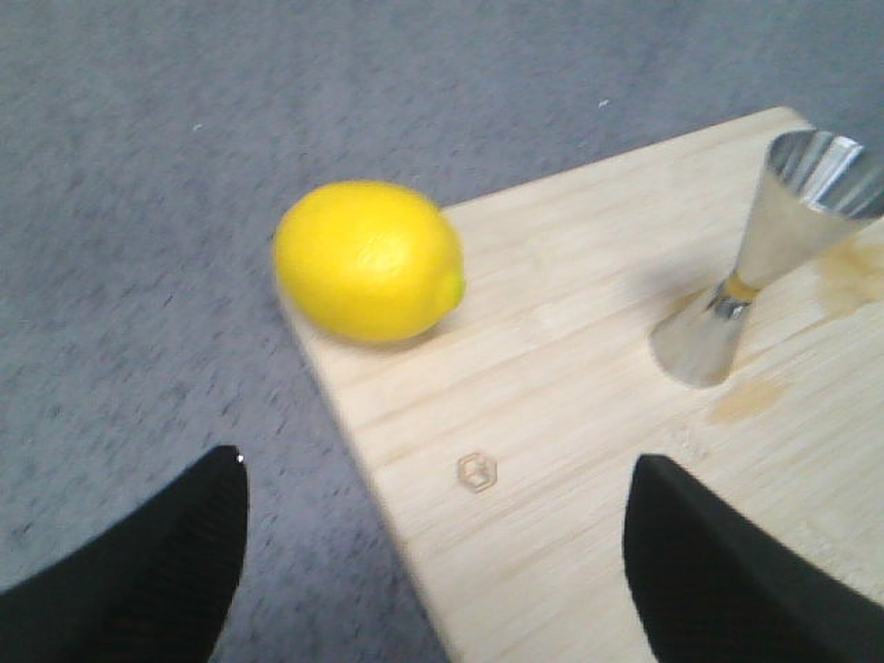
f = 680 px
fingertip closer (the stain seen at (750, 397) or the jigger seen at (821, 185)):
The jigger
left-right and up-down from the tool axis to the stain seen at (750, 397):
Right: 14.9 cm, down: 8.3 cm
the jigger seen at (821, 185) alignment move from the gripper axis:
Right: 14.6 cm, up: 2.2 cm
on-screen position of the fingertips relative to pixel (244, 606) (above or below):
Above
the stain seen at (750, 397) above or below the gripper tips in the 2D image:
Above
